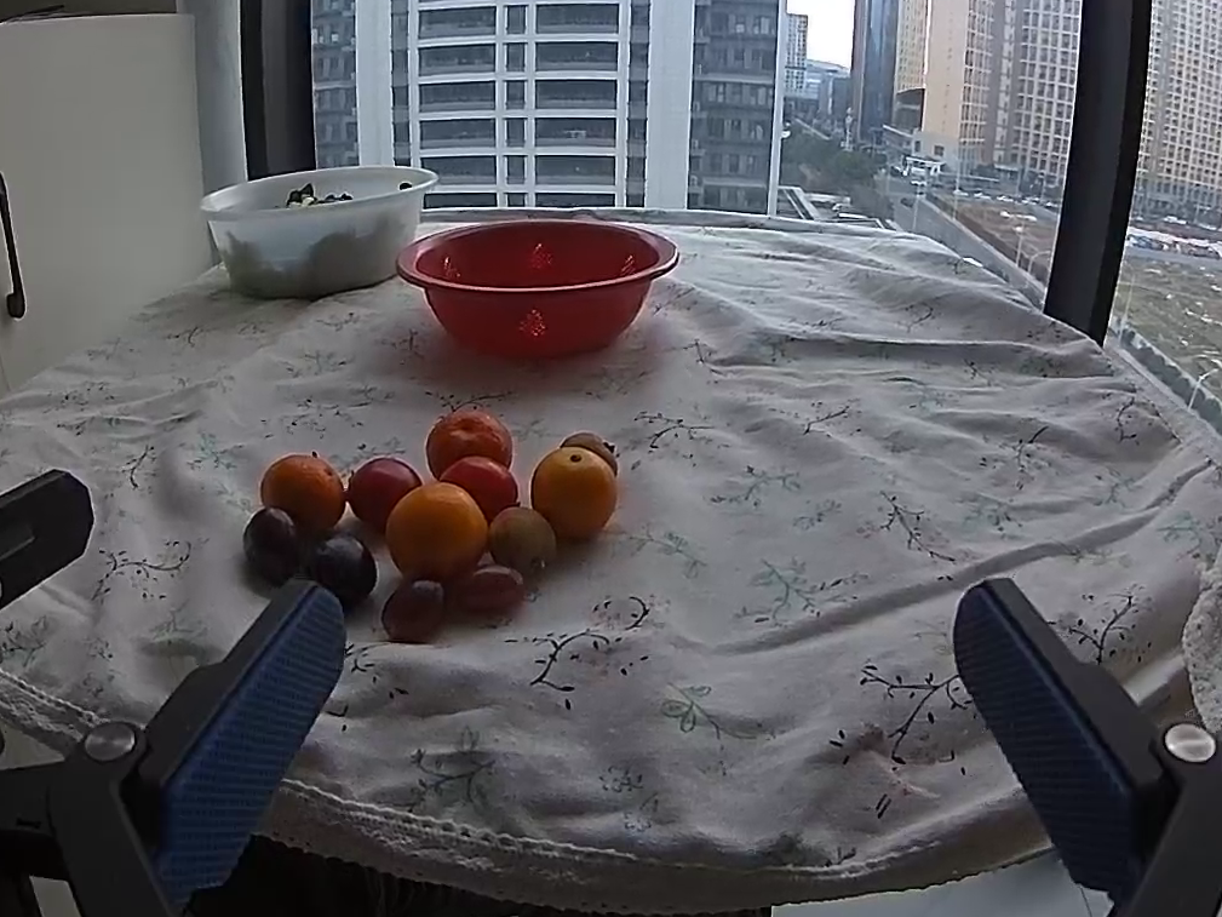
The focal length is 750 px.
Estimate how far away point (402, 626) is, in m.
0.235
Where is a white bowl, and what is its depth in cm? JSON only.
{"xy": [277, 250], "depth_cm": 54.3}
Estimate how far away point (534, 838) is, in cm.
17.2
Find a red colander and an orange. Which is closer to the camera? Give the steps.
Red colander: at (560, 261), depth: about 58.4 cm
Orange: at (573, 485), depth: about 29.3 cm
Comparison: 29.3 < 58.4
Closer: orange
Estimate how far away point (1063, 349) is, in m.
0.488
